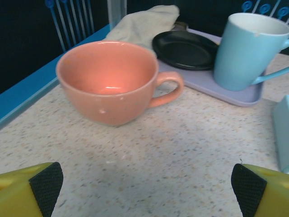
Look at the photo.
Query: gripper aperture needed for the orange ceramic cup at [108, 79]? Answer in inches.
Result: 4.4 inches
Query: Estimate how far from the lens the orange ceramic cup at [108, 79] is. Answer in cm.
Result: 25.6 centimeters
